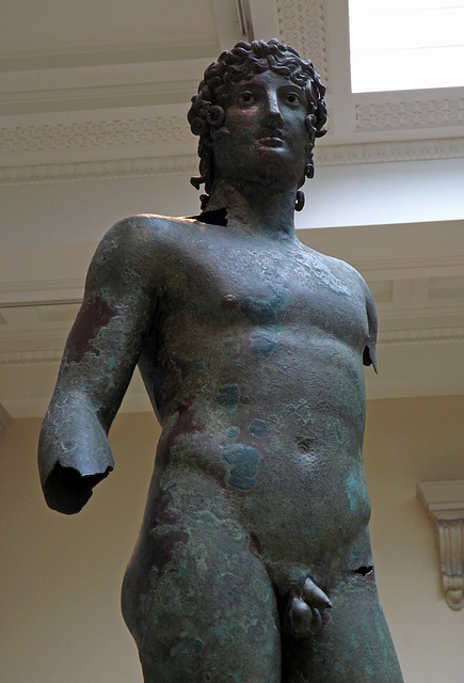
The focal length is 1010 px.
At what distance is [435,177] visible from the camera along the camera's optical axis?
8.08 m

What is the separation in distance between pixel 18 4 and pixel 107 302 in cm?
559

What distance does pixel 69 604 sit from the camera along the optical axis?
32.3 feet

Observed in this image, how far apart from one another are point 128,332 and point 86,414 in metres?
0.26

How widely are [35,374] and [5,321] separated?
32.9 inches

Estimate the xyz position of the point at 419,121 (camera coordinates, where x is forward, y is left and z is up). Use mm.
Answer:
(8047, -1492, 1750)

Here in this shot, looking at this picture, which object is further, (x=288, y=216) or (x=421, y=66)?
(x=421, y=66)

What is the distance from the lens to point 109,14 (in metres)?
7.52

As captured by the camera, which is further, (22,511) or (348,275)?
(22,511)

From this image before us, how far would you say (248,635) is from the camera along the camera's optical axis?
2.06 metres

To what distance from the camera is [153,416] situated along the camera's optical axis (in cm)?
1091

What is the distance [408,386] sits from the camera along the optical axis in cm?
1069

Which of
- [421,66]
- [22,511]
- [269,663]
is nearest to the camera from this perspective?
[269,663]

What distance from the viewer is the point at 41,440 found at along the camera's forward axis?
2.25 metres

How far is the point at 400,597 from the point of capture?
31.4 ft

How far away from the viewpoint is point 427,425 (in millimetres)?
10602

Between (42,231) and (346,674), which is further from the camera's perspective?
(42,231)

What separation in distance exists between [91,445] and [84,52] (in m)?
6.19

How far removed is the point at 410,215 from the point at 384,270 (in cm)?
100

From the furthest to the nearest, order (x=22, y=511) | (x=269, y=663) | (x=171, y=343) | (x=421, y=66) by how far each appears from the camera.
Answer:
(x=22, y=511)
(x=421, y=66)
(x=171, y=343)
(x=269, y=663)

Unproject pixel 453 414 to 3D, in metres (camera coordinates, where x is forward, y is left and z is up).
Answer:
(10.66, -2.33, -0.77)

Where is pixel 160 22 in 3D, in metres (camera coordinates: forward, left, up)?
(7.62, 0.54, 2.39)

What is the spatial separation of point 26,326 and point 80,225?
2.26 meters
